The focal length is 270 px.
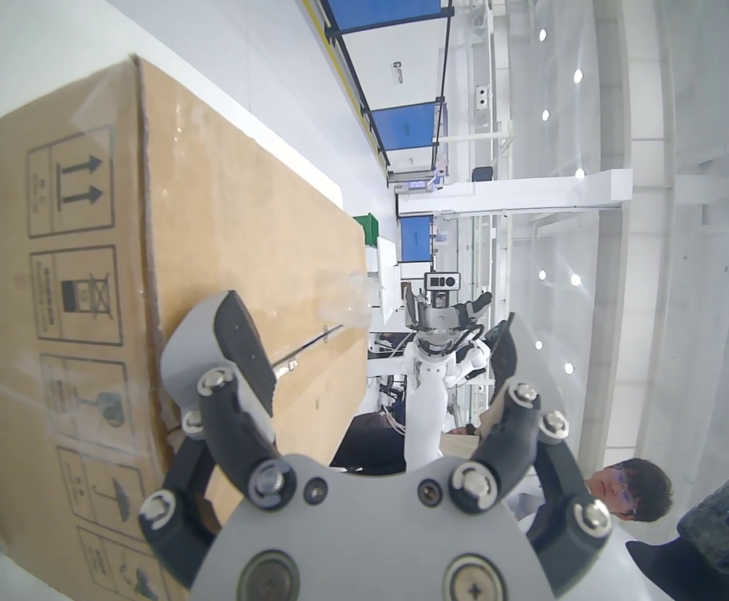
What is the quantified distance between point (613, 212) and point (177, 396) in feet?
18.869

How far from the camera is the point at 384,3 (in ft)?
7.009

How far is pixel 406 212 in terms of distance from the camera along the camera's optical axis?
238.26 inches

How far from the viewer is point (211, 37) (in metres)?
1.084

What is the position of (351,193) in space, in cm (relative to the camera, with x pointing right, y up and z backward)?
(-24.0, 128.6, -324.2)

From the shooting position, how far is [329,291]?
247mm

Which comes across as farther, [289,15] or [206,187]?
[289,15]

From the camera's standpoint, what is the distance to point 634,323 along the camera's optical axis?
389.3cm

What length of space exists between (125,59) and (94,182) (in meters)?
0.040

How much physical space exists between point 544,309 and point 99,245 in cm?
677.9

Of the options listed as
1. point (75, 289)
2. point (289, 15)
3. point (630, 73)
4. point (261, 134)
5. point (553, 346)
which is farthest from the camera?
point (553, 346)

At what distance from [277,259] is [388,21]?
3.328 meters

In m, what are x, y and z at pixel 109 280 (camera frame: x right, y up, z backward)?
(-0.086, 0.007, -0.084)

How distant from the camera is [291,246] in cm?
17.7

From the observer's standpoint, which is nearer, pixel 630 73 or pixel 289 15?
pixel 289 15

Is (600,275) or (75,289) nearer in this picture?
(75,289)

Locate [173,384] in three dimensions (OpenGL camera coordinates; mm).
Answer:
(-60, -26, -80)

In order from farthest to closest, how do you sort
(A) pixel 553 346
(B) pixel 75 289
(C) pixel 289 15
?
(A) pixel 553 346 > (C) pixel 289 15 > (B) pixel 75 289

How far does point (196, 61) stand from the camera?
3.352ft

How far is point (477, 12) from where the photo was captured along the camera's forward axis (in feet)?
14.508

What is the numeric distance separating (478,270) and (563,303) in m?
1.886

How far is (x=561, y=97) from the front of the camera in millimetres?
4432

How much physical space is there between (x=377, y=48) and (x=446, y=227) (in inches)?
171.29
